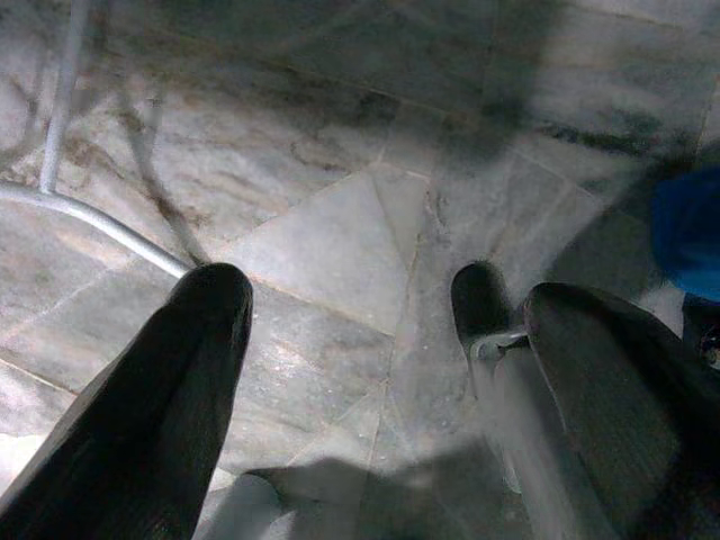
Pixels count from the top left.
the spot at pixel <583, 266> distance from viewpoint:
0.580 m
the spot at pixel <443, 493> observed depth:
0.639 m
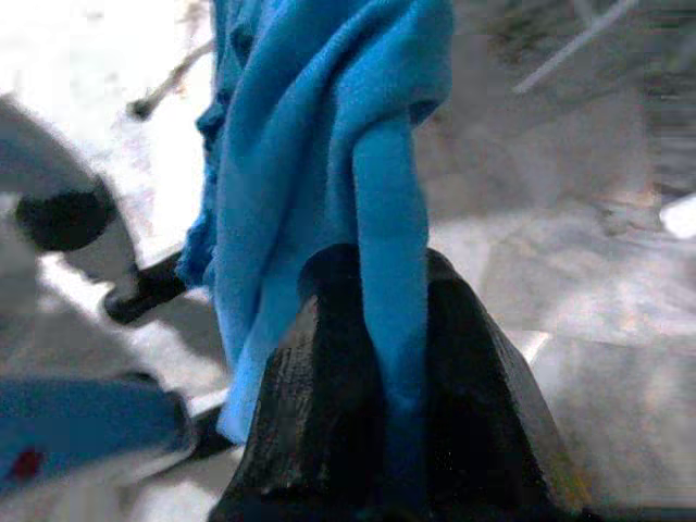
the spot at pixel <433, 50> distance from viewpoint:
0.073 m
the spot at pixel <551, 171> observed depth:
0.920 m
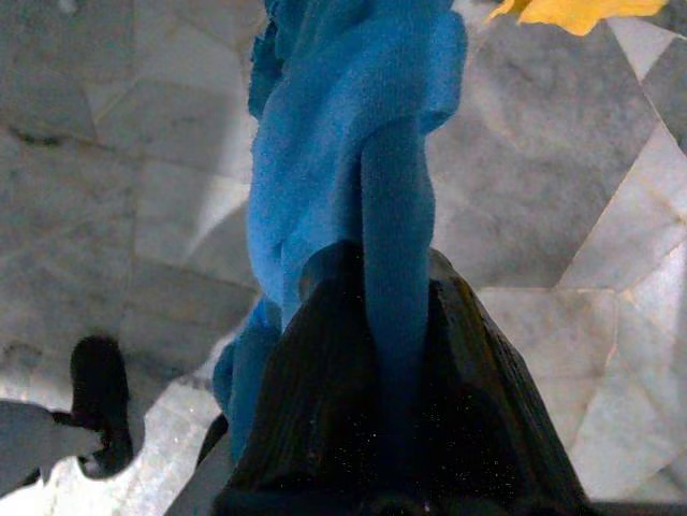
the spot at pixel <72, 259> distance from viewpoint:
0.632 m
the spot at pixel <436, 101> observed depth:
0.077 m
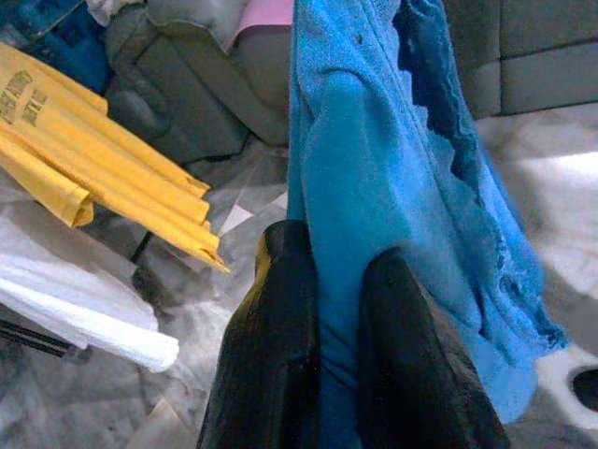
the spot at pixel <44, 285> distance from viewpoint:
0.670 m
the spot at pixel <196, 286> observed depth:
1.119 m
